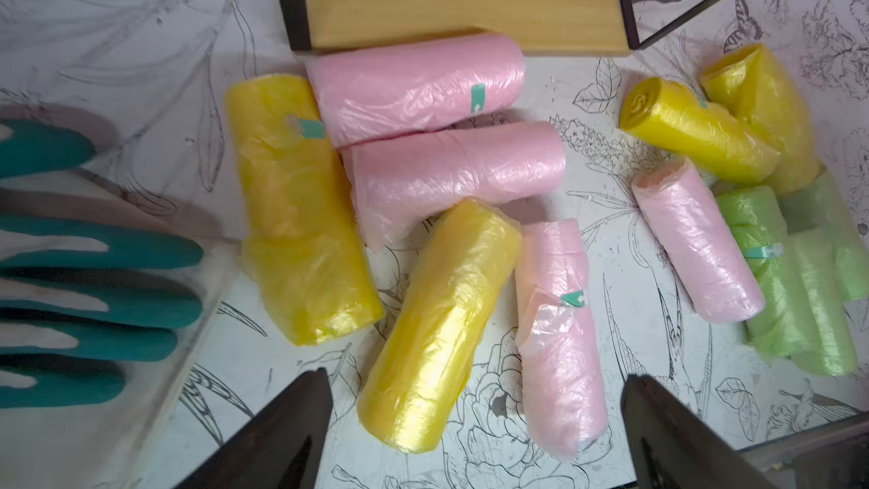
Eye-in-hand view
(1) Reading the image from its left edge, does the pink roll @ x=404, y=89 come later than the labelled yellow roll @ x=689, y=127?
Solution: no
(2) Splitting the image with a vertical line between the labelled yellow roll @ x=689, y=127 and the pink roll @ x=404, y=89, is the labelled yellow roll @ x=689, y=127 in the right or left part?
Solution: right
